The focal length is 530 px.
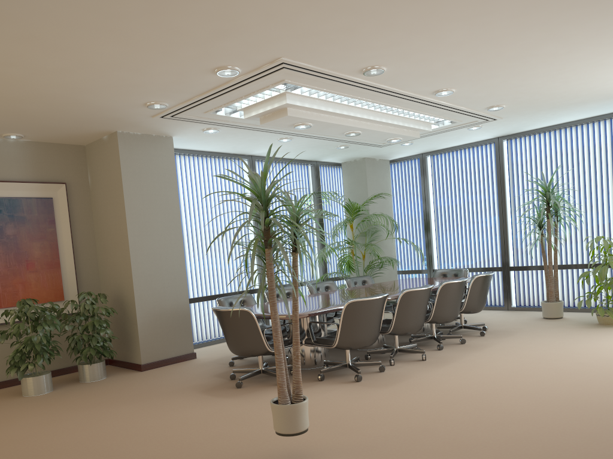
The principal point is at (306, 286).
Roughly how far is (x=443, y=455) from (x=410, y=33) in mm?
3236

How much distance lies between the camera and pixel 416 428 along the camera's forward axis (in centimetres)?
391

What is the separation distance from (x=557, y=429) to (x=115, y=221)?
557 cm

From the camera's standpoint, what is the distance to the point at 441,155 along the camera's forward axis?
10.1 m

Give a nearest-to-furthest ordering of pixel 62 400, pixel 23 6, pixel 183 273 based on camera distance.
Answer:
pixel 23 6, pixel 62 400, pixel 183 273

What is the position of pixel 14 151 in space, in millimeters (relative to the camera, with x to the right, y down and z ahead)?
(-3635, -1669, 6561)

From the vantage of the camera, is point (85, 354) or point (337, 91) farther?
point (85, 354)

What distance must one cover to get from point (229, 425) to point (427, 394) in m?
1.77

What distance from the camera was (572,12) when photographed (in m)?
4.09

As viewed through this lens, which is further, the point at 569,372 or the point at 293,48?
the point at 569,372

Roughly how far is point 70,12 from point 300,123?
123 inches

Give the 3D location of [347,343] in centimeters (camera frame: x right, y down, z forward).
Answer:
(42, 59, 535)

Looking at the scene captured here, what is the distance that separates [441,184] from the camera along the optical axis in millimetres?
10115

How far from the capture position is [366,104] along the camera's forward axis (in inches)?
250

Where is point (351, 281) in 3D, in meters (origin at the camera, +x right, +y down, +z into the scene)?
(0.72, -0.06, 8.57)

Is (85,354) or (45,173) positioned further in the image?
(45,173)

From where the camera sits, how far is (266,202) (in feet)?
10.6

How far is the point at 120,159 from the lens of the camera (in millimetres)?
6576

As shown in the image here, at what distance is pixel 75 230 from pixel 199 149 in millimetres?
2230

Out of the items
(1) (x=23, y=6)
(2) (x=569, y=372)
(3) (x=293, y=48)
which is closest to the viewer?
(1) (x=23, y=6)

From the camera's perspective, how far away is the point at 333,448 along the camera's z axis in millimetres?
3647

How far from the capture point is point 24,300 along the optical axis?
19.5ft

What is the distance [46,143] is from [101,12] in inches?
155
